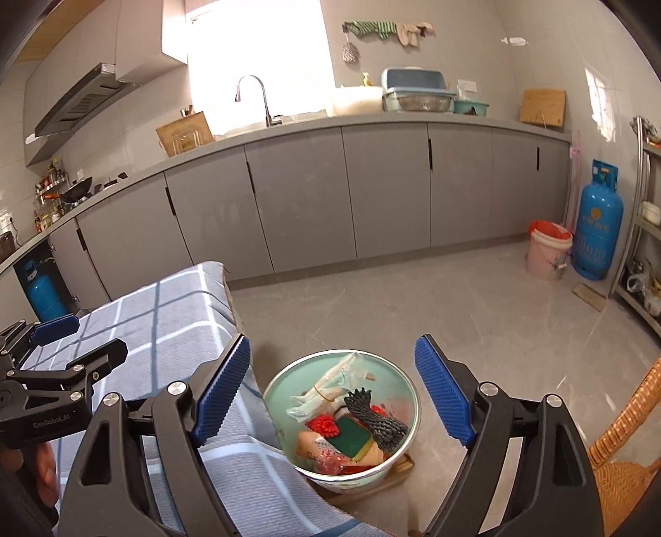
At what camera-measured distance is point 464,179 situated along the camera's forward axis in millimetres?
1115

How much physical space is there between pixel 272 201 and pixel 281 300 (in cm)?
47.3

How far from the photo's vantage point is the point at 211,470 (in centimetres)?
14.8

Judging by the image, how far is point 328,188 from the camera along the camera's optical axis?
1095 millimetres

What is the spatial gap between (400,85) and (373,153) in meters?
0.597

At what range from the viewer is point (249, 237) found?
46.13 inches

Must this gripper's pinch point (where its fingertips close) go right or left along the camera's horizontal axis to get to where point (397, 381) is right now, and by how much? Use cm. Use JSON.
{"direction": "right", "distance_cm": 9.6}

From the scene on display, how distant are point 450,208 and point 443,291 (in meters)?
0.438

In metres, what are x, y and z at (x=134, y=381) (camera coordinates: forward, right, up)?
(0.239, -0.261, -0.147)

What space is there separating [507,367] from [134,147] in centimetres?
245.8

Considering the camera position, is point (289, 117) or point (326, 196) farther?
point (289, 117)

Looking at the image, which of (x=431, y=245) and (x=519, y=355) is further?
(x=431, y=245)

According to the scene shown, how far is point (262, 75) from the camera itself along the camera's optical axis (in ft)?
4.000

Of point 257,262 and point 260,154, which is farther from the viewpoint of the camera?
point 257,262

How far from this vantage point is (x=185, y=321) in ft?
1.119

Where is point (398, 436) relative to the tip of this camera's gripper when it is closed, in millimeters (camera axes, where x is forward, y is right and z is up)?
(169, 92, -197)

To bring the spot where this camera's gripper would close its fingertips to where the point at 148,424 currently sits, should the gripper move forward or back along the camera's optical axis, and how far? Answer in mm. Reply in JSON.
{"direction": "back", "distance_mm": 71}

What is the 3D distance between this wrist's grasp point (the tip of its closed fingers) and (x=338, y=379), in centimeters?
25.6

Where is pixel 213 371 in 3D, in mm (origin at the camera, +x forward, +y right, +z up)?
(86, -46, -39)

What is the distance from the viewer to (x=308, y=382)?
0.397 meters

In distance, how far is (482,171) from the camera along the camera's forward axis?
3.601ft

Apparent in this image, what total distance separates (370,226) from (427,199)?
320 mm

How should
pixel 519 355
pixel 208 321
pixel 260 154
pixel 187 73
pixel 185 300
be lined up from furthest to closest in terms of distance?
pixel 187 73 > pixel 260 154 > pixel 519 355 > pixel 185 300 > pixel 208 321

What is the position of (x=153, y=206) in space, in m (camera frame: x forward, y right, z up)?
(1.019, -0.890, 0.323)

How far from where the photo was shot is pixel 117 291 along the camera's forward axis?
4.017ft

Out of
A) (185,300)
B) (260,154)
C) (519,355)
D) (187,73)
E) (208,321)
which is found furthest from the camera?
(187,73)

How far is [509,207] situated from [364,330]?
3.711 ft
